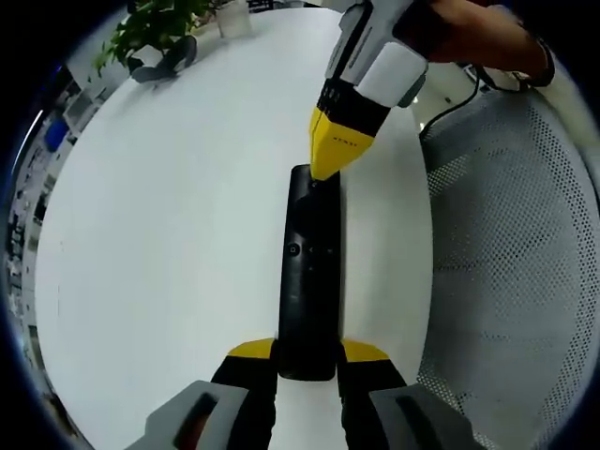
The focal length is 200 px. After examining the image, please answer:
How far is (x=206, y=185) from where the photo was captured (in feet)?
0.514

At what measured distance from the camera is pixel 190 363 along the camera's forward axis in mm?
117

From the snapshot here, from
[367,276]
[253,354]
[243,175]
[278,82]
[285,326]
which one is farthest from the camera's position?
[278,82]

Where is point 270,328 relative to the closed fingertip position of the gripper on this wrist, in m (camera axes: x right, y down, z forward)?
(-0.025, 0.011, 0.002)

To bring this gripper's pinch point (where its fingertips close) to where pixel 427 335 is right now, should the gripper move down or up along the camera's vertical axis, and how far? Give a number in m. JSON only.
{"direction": "down", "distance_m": 0.029}

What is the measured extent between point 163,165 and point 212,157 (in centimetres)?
6.9

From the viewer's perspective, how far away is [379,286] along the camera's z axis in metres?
0.133

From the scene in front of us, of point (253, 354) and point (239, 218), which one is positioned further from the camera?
point (239, 218)

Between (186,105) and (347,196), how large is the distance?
27.0 cm

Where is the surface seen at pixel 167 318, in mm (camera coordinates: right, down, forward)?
(-121, 66, 126)

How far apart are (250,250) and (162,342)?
120mm

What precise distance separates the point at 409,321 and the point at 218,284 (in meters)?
0.145

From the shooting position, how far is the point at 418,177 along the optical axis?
0.157m

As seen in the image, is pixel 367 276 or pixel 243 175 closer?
pixel 367 276

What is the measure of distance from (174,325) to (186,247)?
0.220 ft

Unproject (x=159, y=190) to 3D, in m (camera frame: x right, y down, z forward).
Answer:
(-0.156, -0.051, 0.158)

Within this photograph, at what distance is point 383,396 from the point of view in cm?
4.9

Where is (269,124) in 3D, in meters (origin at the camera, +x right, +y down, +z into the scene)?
(-0.041, -0.118, 0.175)

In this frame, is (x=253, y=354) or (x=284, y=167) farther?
(x=284, y=167)

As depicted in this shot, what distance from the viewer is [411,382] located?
4.39 inches

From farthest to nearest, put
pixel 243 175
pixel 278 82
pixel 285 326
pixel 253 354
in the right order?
pixel 278 82
pixel 243 175
pixel 285 326
pixel 253 354

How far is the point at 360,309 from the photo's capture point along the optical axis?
129mm

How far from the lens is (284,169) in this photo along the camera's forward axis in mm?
159

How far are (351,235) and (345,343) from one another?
0.076m

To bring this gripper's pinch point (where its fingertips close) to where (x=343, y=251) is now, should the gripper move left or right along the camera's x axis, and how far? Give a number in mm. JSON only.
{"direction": "right", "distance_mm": 26}

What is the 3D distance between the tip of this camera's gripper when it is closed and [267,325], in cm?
2.9

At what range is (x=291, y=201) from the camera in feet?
0.435
